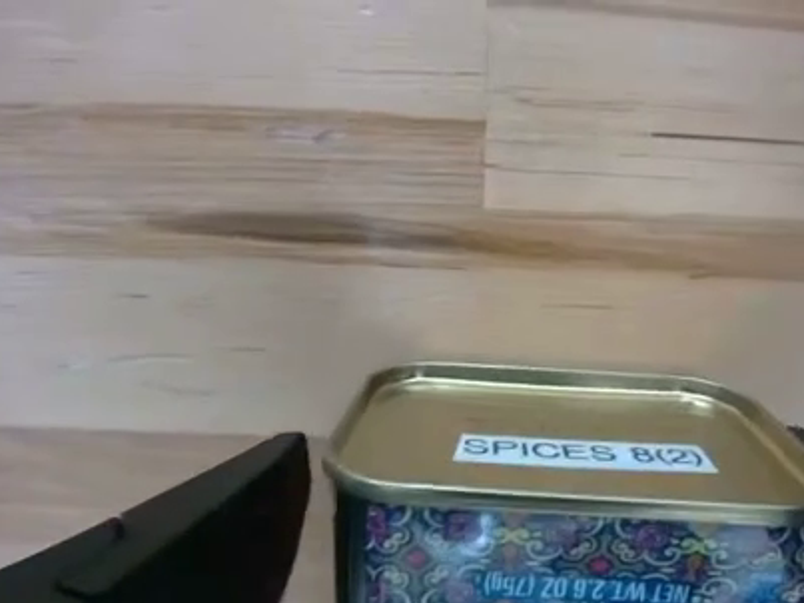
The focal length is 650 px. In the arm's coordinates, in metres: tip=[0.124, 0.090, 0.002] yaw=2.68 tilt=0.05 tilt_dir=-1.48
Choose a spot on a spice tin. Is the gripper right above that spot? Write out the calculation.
Spice tin: at (583, 508)
Where the gripper would land: (556, 465)
Offset right in the image: about 0.001 m
Offset up in the image: about 0.009 m (measured in the arm's xy plane; from this camera angle, the point appears below the landing spot)
Image right, in the arm's axes = (cos(yaw), sin(yaw)) = (cos(2.68), sin(2.68)) = (-0.895, 0.445)
Image up, in the arm's axes = (-sin(yaw), cos(yaw)) = (-0.445, -0.895)
Move = offset right * image right + offset up * image up = 0.001 * (-0.895, 0.445) + 0.009 * (-0.445, -0.895) = (-0.005, -0.008) m
Target = tip + move = (0.124, 0.090) + (-0.005, -0.008) = (0.119, 0.082) m
Distance to move = sqrt((-0.005)^2 + (-0.008)^2) = 0.009 m
Lined up (within 0.02 m)? 0.009 < 0.02, so yes
